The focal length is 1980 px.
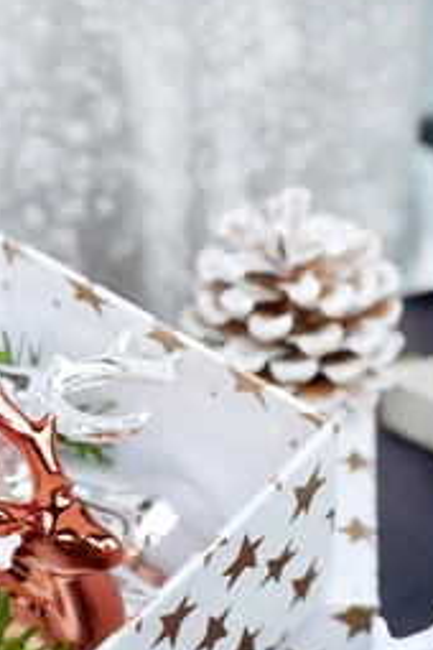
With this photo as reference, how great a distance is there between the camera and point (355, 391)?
76 cm

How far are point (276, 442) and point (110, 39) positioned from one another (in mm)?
255

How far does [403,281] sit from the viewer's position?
3.04 ft

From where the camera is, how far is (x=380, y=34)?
2.89ft

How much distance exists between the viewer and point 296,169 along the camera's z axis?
91 centimetres

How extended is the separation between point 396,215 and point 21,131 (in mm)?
177

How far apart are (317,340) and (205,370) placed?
6 cm

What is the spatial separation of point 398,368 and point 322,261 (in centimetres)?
9

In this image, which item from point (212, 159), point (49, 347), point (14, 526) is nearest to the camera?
point (14, 526)

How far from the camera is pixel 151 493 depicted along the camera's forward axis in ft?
2.32

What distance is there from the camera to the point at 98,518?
26.9 inches

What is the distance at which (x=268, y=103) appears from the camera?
89cm

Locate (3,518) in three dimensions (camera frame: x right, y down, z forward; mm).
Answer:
(-67, 61, 620)

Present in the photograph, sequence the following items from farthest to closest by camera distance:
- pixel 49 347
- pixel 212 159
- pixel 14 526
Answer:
pixel 212 159, pixel 49 347, pixel 14 526

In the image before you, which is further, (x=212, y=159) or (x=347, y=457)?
(x=212, y=159)

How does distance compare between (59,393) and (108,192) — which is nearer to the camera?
(59,393)

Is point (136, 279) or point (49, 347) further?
point (136, 279)

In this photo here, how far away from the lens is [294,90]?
89cm

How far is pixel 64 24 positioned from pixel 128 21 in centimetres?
3

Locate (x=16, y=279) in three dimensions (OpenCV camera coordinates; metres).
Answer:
(-0.07, -0.02, 0.74)

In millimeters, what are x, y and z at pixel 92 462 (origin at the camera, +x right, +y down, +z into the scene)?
(-46, 51, 732)

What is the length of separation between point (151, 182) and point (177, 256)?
37 millimetres

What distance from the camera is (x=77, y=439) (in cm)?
65
